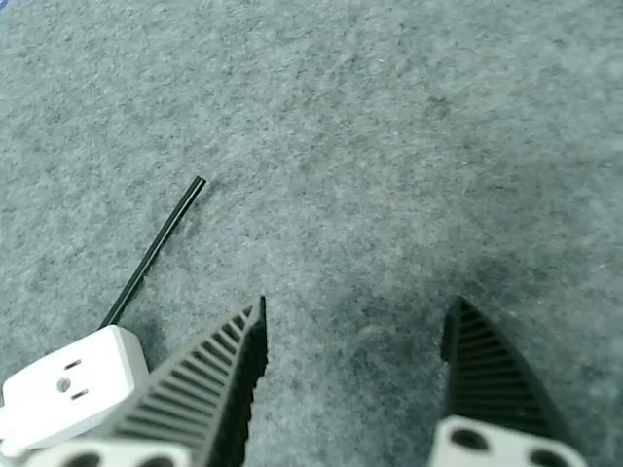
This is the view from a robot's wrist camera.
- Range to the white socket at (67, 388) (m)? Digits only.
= 0.167
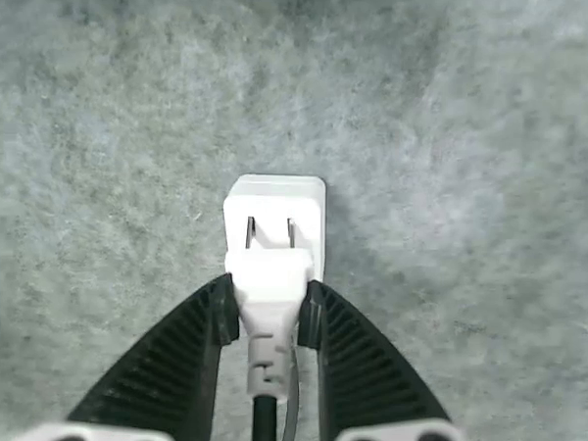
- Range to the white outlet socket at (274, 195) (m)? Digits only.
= 0.127
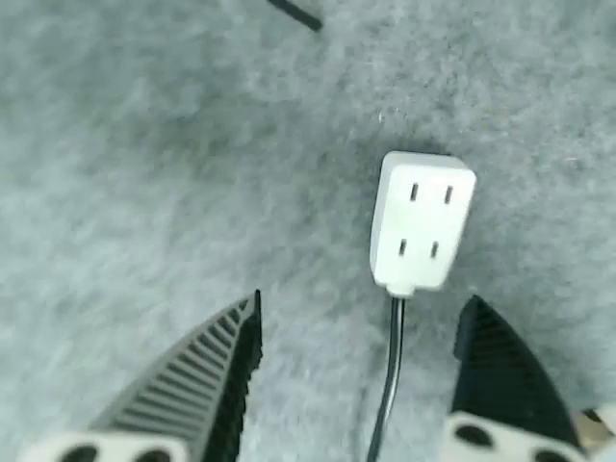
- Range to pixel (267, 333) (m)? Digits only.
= 0.205
